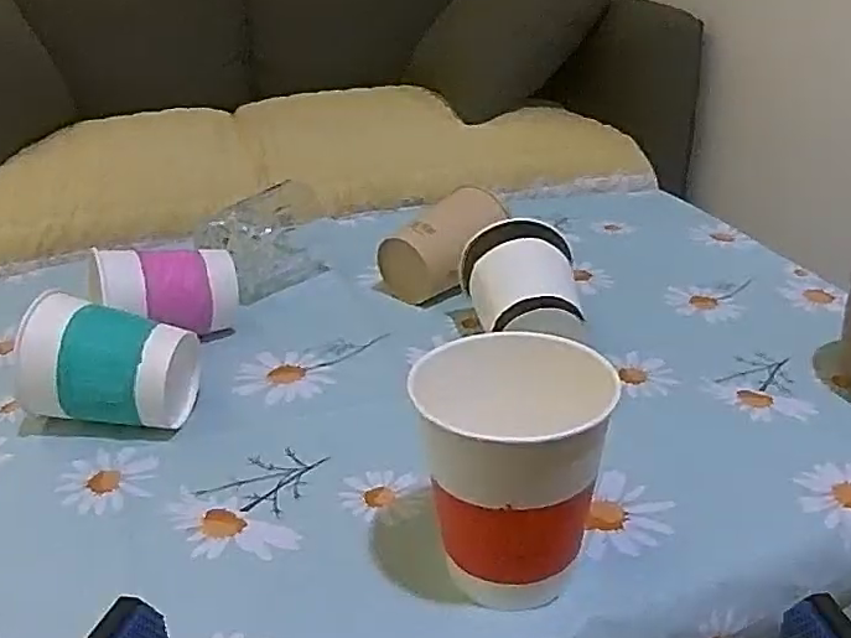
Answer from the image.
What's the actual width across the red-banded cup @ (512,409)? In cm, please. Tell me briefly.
Around 6.1 centimeters across.
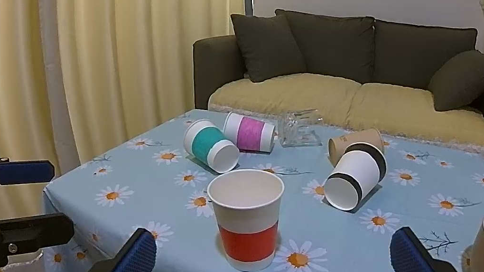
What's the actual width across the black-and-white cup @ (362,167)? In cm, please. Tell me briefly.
Around 6.2 centimeters across.
